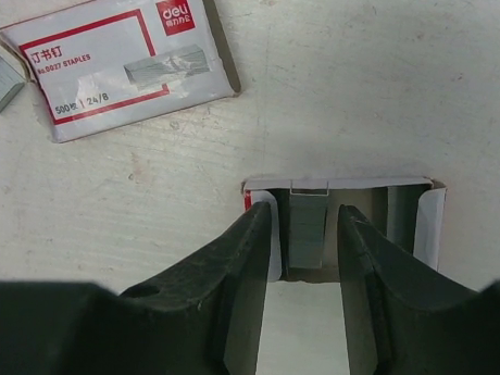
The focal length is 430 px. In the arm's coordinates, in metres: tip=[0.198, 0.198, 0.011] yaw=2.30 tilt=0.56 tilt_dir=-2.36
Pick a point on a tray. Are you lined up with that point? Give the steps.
Tray: pixel (407, 221)
Spot straight below the gripper: (303, 213)
Error right in the image ≈ 0.036 m
Error up in the image ≈ -0.003 m
Image right, in the arm's axes = (cos(yaw), sin(yaw)) = (cos(2.30), sin(2.30)) = (-0.666, 0.746)
Image up, in the arm's axes = (-sin(yaw), cos(yaw)) = (-0.746, -0.666)
Move = error right × image right + error up × image up = 0.036 × (-0.666, 0.746) + (-0.003) × (-0.746, -0.666) = (-0.022, 0.029) m
Goal = tip + move = (0.198, 0.198) + (-0.022, 0.029) = (0.176, 0.227) m
Length of the move = √((-0.022)² + 0.029²) = 0.036 m
Lined up (within 0.02 m)? 0.036 ≥ 0.02, so no
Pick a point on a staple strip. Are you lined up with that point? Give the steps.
Staple strip: pixel (309, 242)
Spot straight below the gripper: (303, 213)
Error right in the image ≈ 0.002 m
Error up in the image ≈ -0.011 m
Image right, in the arm's axes = (cos(yaw), sin(yaw)) = (cos(2.30), sin(2.30)) = (-0.666, 0.746)
Image up, in the arm's axes = (-sin(yaw), cos(yaw)) = (-0.746, -0.666)
Move = error right × image right + error up × image up = 0.002 × (-0.666, 0.746) + (-0.011) × (-0.746, -0.666) = (0.007, 0.009) m
Goal = tip + move = (0.198, 0.198) + (0.007, 0.009) = (0.205, 0.207) m
Length of the move = √(0.007² + 0.009²) = 0.011 m
Lined up (within 0.02 m)? 0.011 < 0.02, so yes
